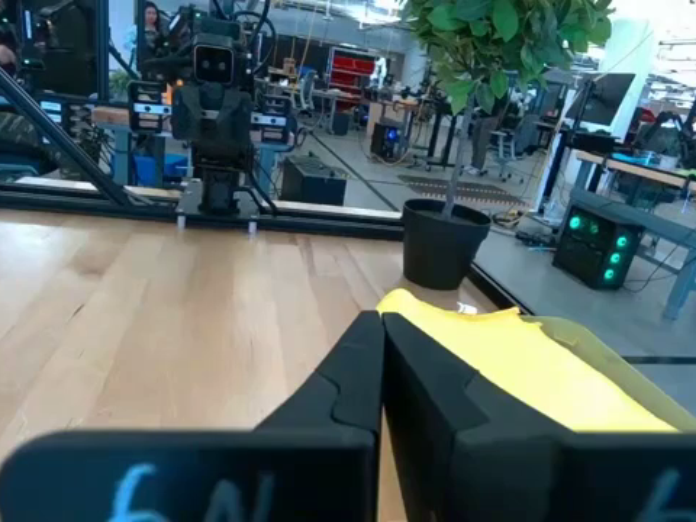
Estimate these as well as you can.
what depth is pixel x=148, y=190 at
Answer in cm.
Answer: Pixel x=148, y=190 has a depth from the camera of 80.7 cm.
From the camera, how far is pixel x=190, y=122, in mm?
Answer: In camera coordinates, pixel x=190, y=122 has a depth of 550 mm.
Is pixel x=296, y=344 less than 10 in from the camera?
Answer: No
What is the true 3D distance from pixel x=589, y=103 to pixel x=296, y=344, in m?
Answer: From pixel x=589, y=103 to pixel x=296, y=344 it is 3.830 m.
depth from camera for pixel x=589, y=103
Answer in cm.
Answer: From the lens, pixel x=589, y=103 is about 354.5 cm away.
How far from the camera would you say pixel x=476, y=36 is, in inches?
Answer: The distance from the camera to pixel x=476, y=36 is 19.0 in.
